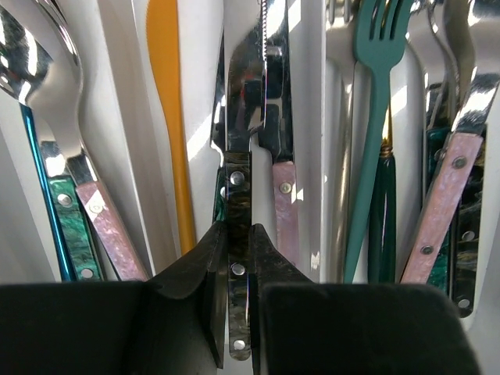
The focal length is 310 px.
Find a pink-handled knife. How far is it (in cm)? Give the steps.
Location: (283, 195)
Opposite edges: (258, 137), (292, 135)
Size in pixels = sqrt((292 - 258)^2 + (137 - 135)^2) = 34 px
Actual size ≈ 1.6 cm
Distance from the camera = focal length * actual size / size in pixels = 310 * 1.6 / 34 = 14.6 cm
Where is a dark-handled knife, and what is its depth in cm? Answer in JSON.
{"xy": [239, 180], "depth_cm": 13.3}
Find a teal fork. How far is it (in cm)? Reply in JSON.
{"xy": [375, 117], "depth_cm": 13.6}
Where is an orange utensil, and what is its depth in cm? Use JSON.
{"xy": [167, 117], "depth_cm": 14.6}
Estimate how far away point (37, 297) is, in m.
0.03
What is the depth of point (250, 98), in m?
0.13
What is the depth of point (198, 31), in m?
0.13
